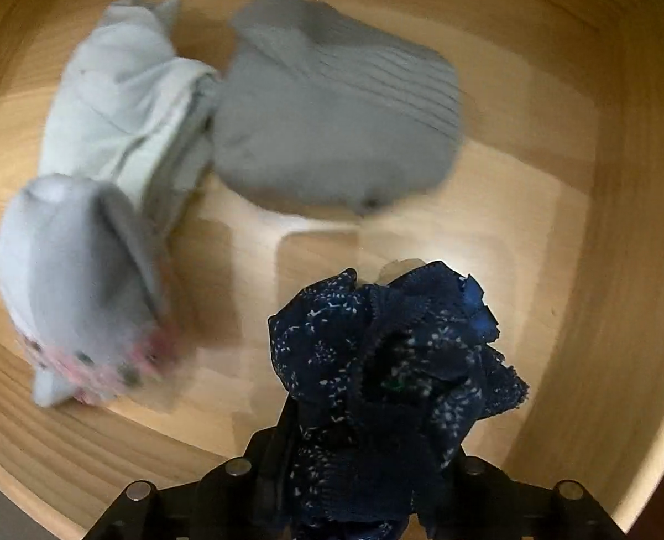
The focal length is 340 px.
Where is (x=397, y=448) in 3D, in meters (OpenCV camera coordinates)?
(0.014, 0.038, 0.065)

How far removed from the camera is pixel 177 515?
0.056m

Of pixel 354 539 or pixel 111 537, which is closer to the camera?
pixel 111 537

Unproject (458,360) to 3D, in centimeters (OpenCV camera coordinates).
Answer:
(2.9, 2.0, 7.3)

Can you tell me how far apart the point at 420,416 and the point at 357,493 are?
2.2 cm

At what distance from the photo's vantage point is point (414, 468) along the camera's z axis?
63 mm

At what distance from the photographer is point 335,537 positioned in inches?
2.54

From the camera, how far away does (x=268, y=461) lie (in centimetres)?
7.1

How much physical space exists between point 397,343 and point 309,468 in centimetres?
3.5

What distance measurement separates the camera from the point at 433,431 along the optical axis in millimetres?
67

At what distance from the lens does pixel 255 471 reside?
0.228 feet

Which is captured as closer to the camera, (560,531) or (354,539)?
(560,531)

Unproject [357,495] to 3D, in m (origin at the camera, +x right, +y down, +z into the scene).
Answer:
(0.005, 0.047, 0.060)

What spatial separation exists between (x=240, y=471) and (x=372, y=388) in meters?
0.037

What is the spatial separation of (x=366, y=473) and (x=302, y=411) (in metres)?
0.025

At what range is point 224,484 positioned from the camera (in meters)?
0.063

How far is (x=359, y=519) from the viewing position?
0.196 ft

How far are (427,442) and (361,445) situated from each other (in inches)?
0.58

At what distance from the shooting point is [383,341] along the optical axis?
0.252ft
